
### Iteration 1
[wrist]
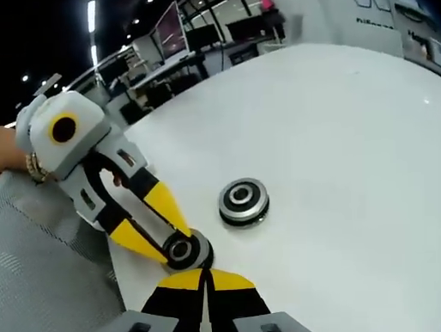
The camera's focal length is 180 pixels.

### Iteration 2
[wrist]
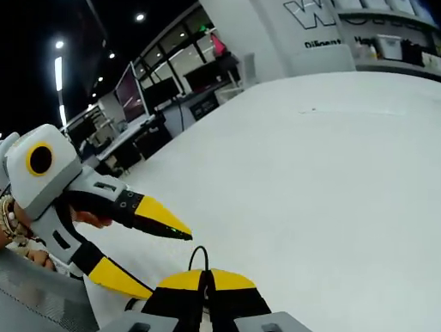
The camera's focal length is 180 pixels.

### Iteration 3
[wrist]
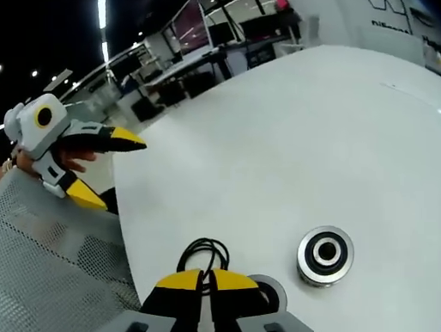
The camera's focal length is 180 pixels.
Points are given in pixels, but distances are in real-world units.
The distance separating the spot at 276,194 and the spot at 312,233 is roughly 63 mm.
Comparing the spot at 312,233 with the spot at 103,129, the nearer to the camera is the spot at 312,233.
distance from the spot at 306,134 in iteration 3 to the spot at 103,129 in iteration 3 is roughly 265 mm
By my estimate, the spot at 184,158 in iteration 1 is 256 mm from the camera.
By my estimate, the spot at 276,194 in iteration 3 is 168 mm from the camera.
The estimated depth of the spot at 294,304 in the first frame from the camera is 85 mm.
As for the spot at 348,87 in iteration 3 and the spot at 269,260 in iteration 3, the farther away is the spot at 348,87 in iteration 3.
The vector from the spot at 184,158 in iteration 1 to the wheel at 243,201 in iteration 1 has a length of 141 mm.
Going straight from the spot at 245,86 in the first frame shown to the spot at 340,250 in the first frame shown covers 405 mm.
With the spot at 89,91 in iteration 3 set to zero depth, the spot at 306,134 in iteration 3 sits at -3636 mm.
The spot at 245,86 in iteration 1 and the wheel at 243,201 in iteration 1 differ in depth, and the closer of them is the wheel at 243,201 in iteration 1.
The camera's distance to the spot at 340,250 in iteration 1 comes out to 99 mm.
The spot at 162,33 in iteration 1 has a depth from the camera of 676 mm.
